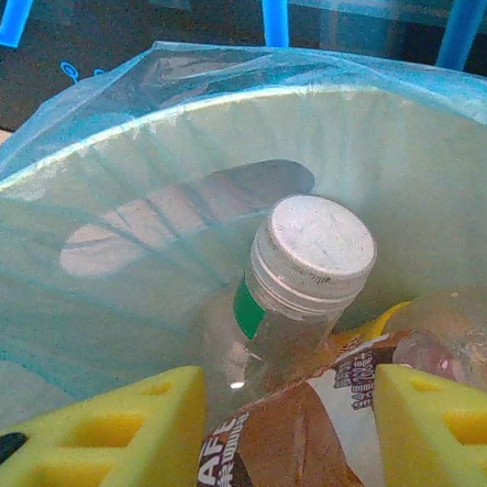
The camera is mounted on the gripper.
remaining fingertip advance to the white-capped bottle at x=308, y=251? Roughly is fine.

The white-capped bottle at x=308, y=251: 5 centimeters.

